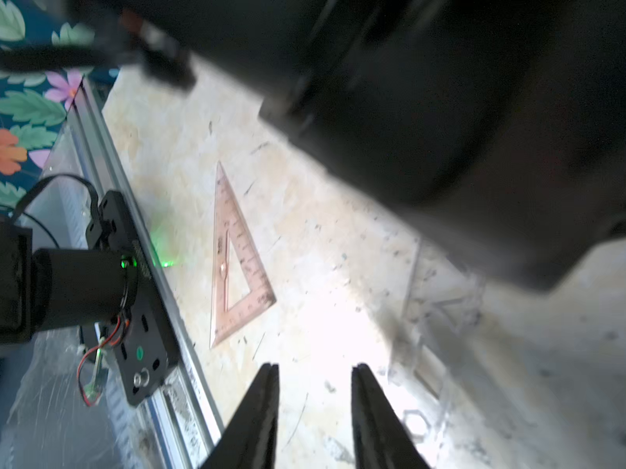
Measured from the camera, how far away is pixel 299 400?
16.0 cm

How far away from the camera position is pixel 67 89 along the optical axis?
1.246 ft

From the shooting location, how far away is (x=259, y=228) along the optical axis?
18.6cm

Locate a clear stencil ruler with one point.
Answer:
(443,317)

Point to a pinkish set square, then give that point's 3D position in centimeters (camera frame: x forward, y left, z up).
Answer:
(236, 264), at (19.4, 5.6, -2.1)

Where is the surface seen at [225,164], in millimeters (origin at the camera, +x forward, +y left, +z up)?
(209, 70, 53)

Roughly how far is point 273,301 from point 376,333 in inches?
2.70

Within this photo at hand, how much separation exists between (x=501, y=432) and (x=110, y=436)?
326mm

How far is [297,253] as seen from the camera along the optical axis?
16.9cm

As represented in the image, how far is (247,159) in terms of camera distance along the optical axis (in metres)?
0.198

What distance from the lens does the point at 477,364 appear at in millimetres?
118

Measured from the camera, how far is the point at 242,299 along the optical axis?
0.188 meters

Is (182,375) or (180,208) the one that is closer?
(182,375)

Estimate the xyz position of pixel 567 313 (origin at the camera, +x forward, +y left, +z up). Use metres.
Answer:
(0.105, -0.100, -0.029)

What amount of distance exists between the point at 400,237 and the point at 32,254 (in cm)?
28.5

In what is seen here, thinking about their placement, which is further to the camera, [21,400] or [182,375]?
[21,400]

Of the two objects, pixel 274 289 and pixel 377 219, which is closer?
pixel 377 219

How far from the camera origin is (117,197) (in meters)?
0.280

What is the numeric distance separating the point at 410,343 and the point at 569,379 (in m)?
0.058
